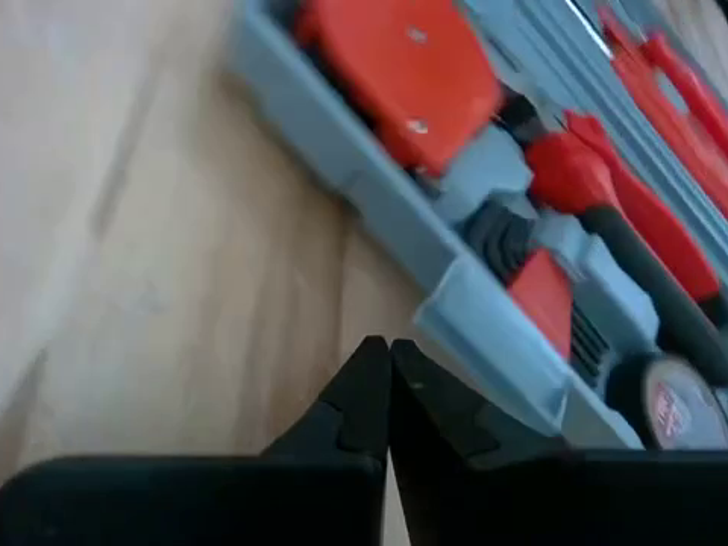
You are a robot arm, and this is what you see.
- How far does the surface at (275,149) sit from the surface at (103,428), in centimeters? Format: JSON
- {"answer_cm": 7.6}
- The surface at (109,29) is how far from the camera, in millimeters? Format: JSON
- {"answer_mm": 114}
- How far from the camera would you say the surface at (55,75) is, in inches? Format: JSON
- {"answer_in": 4.0}
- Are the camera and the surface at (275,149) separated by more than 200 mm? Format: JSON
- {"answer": false}
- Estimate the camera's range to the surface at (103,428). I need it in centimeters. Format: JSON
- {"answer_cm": 8.6}
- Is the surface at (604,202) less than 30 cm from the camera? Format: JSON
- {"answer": true}
